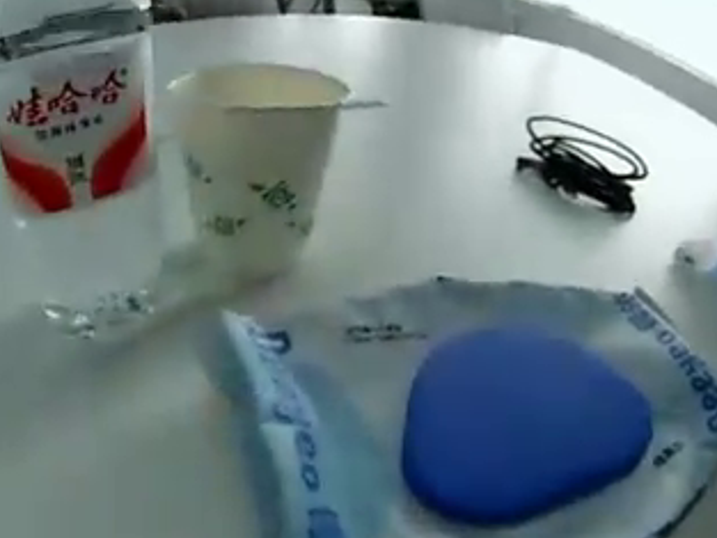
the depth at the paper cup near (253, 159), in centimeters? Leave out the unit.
17.4
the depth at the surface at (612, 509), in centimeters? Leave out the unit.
14.0
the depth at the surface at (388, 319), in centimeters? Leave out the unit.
19.9
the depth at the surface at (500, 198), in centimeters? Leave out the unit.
29.4
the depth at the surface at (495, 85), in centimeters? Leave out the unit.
50.4
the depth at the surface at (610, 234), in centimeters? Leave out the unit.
28.2
